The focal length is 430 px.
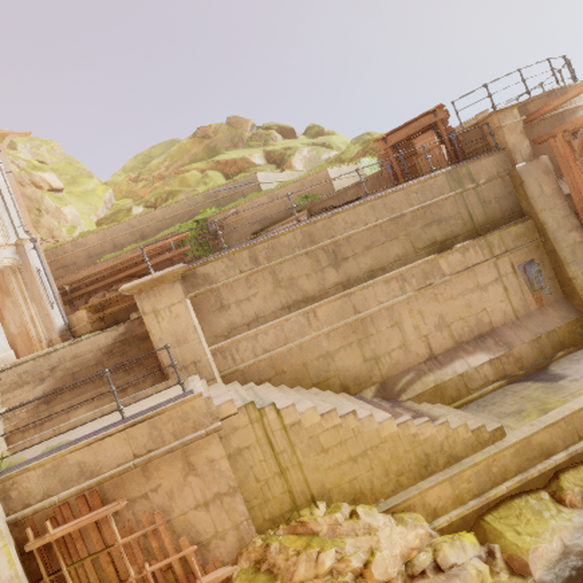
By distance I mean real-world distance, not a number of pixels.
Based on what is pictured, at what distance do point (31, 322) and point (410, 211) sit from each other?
1447 centimetres

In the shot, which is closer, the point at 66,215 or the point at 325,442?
the point at 325,442

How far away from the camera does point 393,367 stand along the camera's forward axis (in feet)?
38.5

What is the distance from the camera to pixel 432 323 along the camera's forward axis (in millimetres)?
12081

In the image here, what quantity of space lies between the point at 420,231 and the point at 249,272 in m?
5.00

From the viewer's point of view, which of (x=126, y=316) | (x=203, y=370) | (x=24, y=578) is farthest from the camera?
(x=126, y=316)

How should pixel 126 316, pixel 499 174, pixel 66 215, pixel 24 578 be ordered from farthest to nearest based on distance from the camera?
pixel 66 215, pixel 126 316, pixel 499 174, pixel 24 578

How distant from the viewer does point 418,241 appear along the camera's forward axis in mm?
12351

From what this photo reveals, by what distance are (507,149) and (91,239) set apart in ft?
54.9

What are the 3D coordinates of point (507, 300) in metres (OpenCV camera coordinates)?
(5.96, 0.25, 12.71)

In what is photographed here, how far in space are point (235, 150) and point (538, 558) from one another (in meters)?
27.8

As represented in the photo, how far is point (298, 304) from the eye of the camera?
11.4 metres

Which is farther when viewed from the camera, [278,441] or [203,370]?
[203,370]

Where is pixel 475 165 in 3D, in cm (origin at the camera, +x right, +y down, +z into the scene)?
(523, -366, 1295)

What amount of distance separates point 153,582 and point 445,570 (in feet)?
16.7

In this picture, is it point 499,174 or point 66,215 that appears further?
point 66,215

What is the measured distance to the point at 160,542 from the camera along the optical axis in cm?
746

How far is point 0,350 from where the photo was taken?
547 inches

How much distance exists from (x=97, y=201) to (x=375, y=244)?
22181 mm

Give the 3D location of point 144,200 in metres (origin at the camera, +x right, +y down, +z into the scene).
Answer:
(-8.62, -5.31, 24.06)

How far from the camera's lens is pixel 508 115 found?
1309 centimetres

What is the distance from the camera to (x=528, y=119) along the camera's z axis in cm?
1344

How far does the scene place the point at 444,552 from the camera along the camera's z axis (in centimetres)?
812
